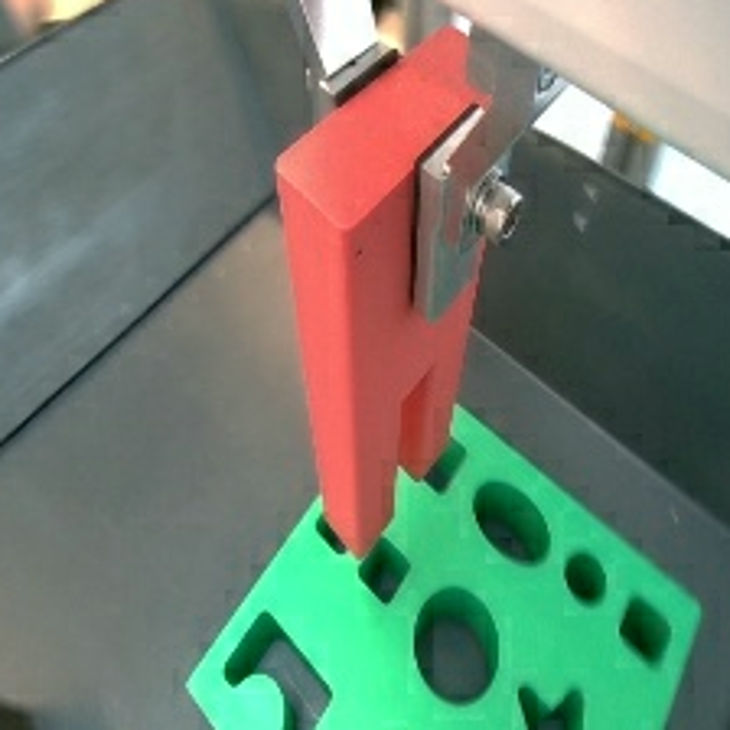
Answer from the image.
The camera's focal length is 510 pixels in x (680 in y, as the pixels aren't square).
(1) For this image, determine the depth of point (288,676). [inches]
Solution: roughly 13.9in
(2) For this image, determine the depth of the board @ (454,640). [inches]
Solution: roughly 14.2in
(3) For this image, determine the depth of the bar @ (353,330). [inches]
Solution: roughly 5.0in
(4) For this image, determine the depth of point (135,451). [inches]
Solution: roughly 17.5in
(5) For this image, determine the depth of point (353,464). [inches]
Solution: roughly 6.7in
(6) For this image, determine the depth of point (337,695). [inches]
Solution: roughly 12.0in
